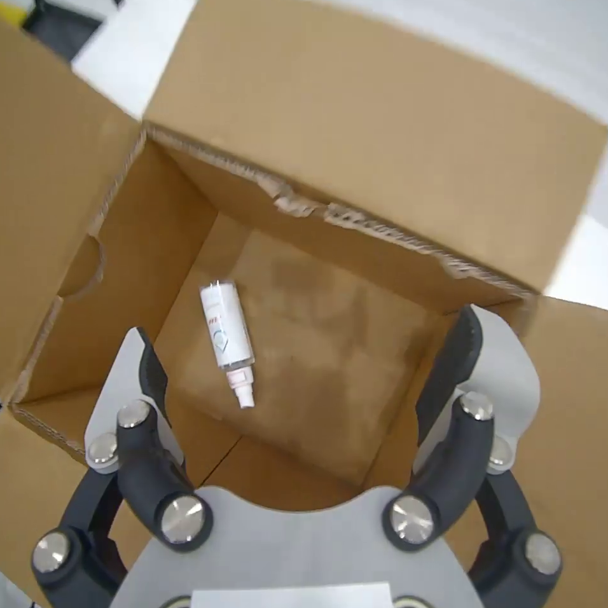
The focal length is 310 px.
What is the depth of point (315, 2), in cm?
20.9
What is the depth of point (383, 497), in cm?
6.1
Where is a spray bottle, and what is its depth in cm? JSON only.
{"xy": [227, 333], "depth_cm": 31.5}
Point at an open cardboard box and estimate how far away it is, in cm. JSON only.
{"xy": [359, 120], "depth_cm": 20.5}
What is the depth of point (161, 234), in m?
0.29
